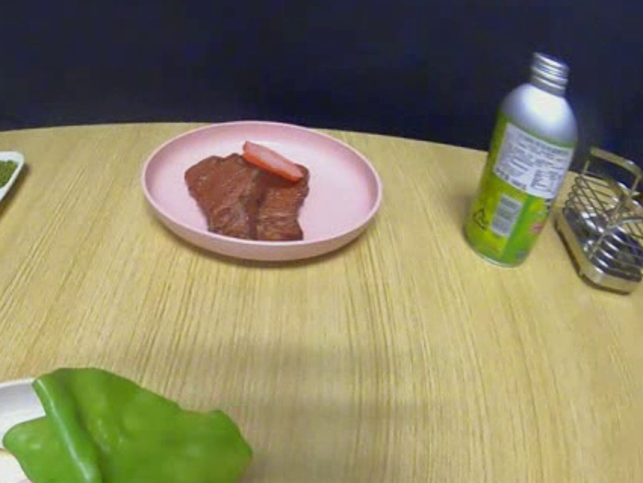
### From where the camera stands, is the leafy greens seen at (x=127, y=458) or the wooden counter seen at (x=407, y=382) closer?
the leafy greens

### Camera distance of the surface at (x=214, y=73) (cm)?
about 61.5 centimeters

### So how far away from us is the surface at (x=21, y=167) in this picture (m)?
about 0.486 meters

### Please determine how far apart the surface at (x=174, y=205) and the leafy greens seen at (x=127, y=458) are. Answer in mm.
about 314 millimeters

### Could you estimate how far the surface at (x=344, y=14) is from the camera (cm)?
about 55.2 centimeters

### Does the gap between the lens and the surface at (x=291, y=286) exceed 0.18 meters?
yes

